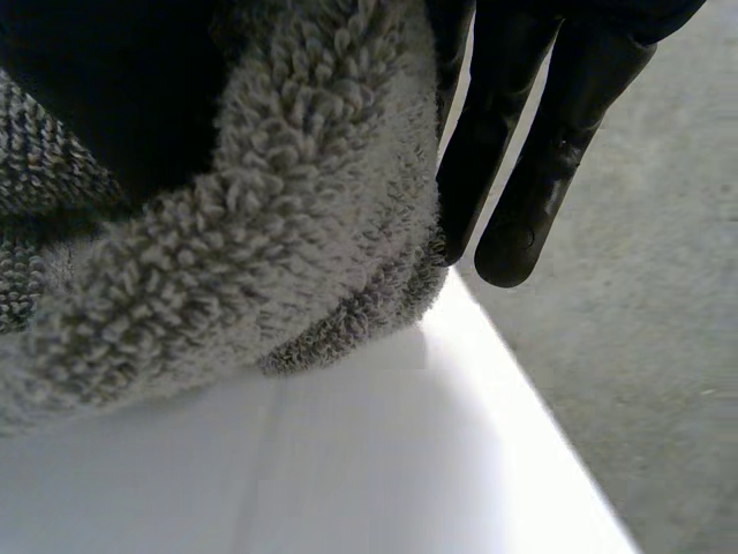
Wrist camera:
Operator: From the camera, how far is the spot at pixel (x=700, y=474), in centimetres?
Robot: 63.4
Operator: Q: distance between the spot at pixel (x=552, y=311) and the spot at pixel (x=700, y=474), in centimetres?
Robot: 35.4
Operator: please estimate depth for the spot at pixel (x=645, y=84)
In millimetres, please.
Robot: 460
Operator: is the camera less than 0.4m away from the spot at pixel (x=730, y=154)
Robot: No
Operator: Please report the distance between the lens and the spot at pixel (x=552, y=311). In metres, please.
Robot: 0.546
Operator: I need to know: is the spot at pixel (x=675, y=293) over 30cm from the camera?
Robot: Yes
